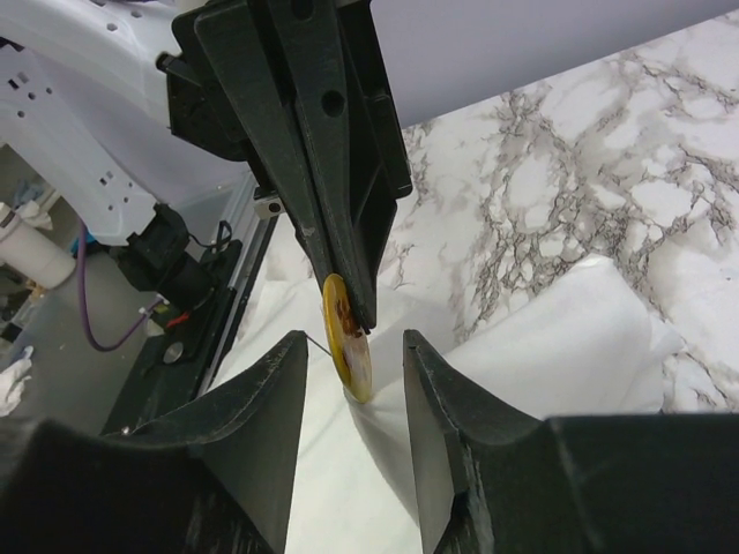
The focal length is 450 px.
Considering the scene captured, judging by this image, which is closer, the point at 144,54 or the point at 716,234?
the point at 144,54

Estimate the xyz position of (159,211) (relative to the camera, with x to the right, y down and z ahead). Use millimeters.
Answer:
(-246, -78, 520)

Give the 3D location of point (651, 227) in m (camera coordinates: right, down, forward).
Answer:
(0.233, -0.043, 0.375)

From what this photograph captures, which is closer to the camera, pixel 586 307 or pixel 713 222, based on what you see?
pixel 586 307

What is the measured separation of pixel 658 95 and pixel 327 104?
464 millimetres

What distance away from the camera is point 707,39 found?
491 millimetres

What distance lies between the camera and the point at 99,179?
44.8 cm

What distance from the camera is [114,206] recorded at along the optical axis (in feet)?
1.524

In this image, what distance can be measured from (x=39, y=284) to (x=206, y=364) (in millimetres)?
573

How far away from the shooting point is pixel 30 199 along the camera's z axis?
2104 mm

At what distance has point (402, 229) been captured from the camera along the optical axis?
52.0 centimetres

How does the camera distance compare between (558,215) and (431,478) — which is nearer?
(431,478)

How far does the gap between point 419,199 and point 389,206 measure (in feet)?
1.110

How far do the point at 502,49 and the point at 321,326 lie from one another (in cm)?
43.4

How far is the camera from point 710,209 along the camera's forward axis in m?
0.362

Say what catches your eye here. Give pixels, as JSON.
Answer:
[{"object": "thin pin wire", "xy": [322, 349]}]

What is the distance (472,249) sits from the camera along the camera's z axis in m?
0.450

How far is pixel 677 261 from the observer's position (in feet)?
1.138
